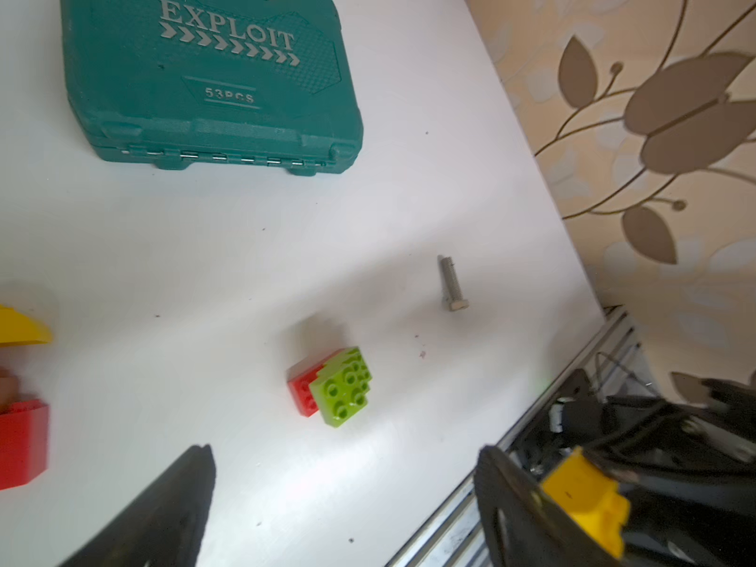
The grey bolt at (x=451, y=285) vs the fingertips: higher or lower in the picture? Higher
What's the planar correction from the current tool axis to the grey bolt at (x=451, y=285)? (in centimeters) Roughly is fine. 13 cm right; 9 cm down
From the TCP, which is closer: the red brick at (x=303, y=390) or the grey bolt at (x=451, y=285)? The red brick
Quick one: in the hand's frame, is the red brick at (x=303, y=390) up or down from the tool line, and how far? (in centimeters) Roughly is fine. 11 cm down
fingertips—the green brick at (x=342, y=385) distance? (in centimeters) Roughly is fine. 15 cm
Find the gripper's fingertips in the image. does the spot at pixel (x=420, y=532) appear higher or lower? Lower
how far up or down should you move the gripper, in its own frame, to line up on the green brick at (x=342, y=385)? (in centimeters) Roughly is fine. 9 cm down
